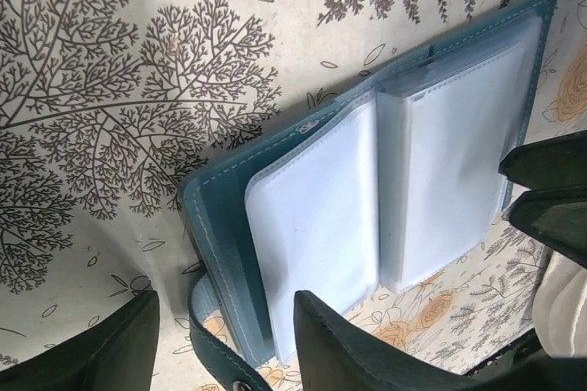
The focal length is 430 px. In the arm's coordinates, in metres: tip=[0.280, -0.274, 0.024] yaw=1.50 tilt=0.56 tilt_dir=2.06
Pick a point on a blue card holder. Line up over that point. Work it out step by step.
Blue card holder: pixel (227, 289)
Where the gripper would land: (223, 288)
Error right in the picture ≈ 0.001 m
Error up in the picture ≈ -0.001 m
Picture right, in the arm's axes = (cos(yaw), sin(yaw)) = (cos(1.50), sin(1.50)) = (0.071, 0.997)
Picture up, in the arm's axes = (-sin(yaw), cos(yaw)) = (-0.997, 0.071)
Move = error right × picture right + error up × picture up = 0.001 × (0.071, 0.997) + (-0.001) × (-0.997, 0.071) = (0.001, 0.001) m
New position = tip + move = (0.280, -0.274) + (0.001, 0.001) = (0.281, -0.273) m
Length of the move = √(0.001² + 0.001²) = 0.001 m
Lined up before moving (within 0.02 m)? 0.001 < 0.02, so yes
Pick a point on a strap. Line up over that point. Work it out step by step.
Strap: pixel (224, 364)
Where the gripper would land: (223, 288)
Error right in the picture ≈ -0.013 m
Error up in the picture ≈ -0.007 m
Picture right, in the arm's axes = (cos(yaw), sin(yaw)) = (cos(1.50), sin(1.50)) = (0.071, 0.997)
Picture up, in the arm's axes = (-sin(yaw), cos(yaw)) = (-0.997, 0.071)
Move = error right × picture right + error up × picture up = -0.013 × (0.071, 0.997) + (-0.007) × (-0.997, 0.071) = (0.006, -0.013) m
New position = tip + move = (0.280, -0.274) + (0.006, -0.013) = (0.286, -0.287) m
Length of the move = √(0.006² + (-0.013)²) = 0.014 m
Lined up before moving (within 0.02 m)? 0.014 < 0.02, so yes
